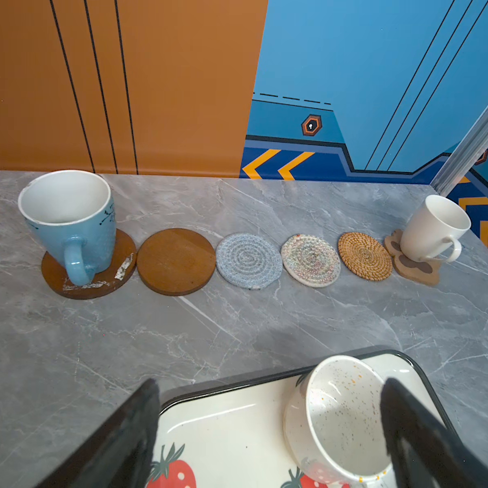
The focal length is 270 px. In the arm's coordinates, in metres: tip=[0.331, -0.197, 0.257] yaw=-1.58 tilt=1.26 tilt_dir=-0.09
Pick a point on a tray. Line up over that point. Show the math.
Tray: pixel (220, 444)
Spot straight below the gripper: (203, 482)
Gap right in the picture ≈ 0.012 m
Gap up in the picture ≈ 0.028 m
Picture right, in the arm's axes = (cos(yaw), sin(yaw)) = (cos(-1.58), sin(-1.58)) = (-0.009, -1.000)
Picture up, in the arm's axes = (-sin(yaw), cos(yaw)) = (1.000, -0.009)
Move = gap right × picture right + gap up × picture up = 0.012 × (-0.009, -1.000) + 0.028 × (1.000, -0.009) = (0.028, -0.012) m
New position = tip + move = (0.331, -0.197) + (0.028, -0.012) = (0.359, -0.209) m
Distance to move = √(0.028² + (-0.012)²) = 0.030 m
Already lined up (within 0.02 m)? 0.030 ≥ 0.02, so no
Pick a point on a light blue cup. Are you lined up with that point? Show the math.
Light blue cup: pixel (66, 202)
Spot straight below the gripper: (203, 482)
Gap right in the picture ≈ -0.207 m
Gap up in the picture ≈ 0.230 m
Picture right, in the arm's axes = (cos(yaw), sin(yaw)) = (cos(-1.58), sin(-1.58)) = (-0.009, -1.000)
Picture up, in the arm's axes = (-sin(yaw), cos(yaw)) = (1.000, -0.009)
Move = gap right × picture right + gap up × picture up = -0.207 × (-0.009, -1.000) + 0.230 × (1.000, -0.009) = (0.232, 0.205) m
New position = tip + move = (0.331, -0.197) + (0.232, 0.205) = (0.563, 0.008) m
Distance to move = √(0.232² + 0.205²) = 0.310 m
Lined up (within 0.02 m)? 0.310 ≥ 0.02, so no
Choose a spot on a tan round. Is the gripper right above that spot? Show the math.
Tan round: pixel (367, 260)
Spot straight below the gripper: (203, 482)
Gap right in the picture ≈ 0.245 m
Gap up in the picture ≈ 0.298 m
Picture right, in the arm's axes = (cos(yaw), sin(yaw)) = (cos(-1.58), sin(-1.58)) = (-0.009, -1.000)
Picture up, in the arm's axes = (-sin(yaw), cos(yaw)) = (1.000, -0.009)
Move = gap right × picture right + gap up × picture up = 0.245 × (-0.009, -1.000) + 0.298 × (1.000, -0.009) = (0.296, -0.248) m
New position = tip + move = (0.331, -0.197) + (0.296, -0.248) = (0.627, -0.445) m
Distance to move = √(0.296² + (-0.248)²) = 0.386 m
Lined up (within 0.02 m)? 0.386 ≥ 0.02, so no
